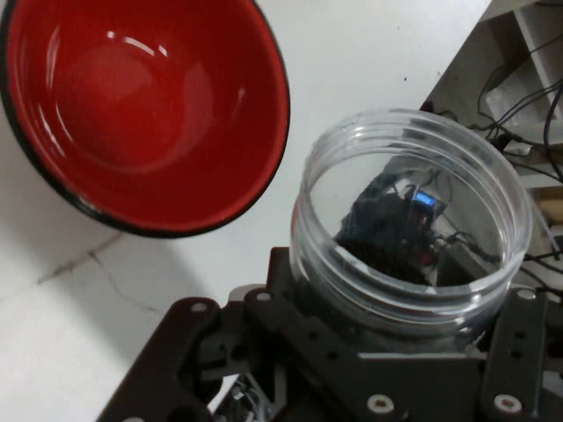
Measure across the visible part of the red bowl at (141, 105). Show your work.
Real size ≈ 15.0 cm
Opposite edges: (7, 118), (288, 118)
Apparent size = 288 − 7 = 281 px
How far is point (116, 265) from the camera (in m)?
0.32
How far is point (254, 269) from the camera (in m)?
0.38
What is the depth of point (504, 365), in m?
0.11
